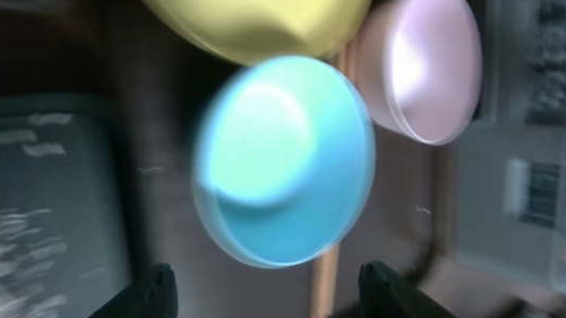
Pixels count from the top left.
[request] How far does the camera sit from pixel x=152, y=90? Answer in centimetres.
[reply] 19.4
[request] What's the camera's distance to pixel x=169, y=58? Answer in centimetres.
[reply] 19.8
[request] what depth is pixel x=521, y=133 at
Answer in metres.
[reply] 0.339
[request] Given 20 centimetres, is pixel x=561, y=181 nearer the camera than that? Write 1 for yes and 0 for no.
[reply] 0
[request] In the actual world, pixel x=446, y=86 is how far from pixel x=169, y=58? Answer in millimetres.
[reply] 237
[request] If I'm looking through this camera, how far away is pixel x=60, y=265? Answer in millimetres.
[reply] 176
